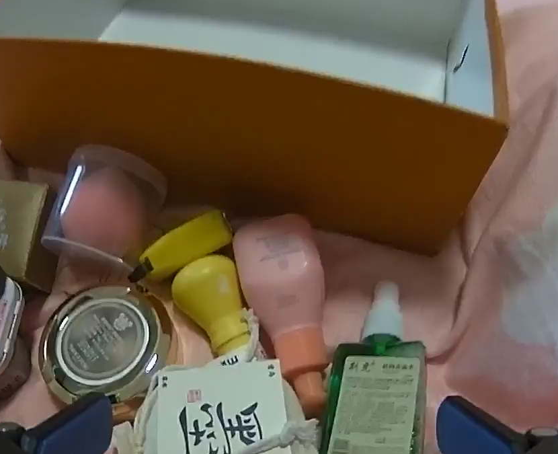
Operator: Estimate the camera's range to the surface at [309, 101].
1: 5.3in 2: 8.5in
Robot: 2
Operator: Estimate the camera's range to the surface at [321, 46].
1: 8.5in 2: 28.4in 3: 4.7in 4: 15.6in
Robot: 4
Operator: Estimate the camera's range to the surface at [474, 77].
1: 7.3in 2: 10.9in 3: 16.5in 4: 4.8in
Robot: 2
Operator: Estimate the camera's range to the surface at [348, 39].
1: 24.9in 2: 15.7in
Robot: 2
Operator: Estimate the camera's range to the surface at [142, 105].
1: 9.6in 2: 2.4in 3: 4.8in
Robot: 1
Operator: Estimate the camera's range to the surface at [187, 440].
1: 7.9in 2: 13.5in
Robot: 1
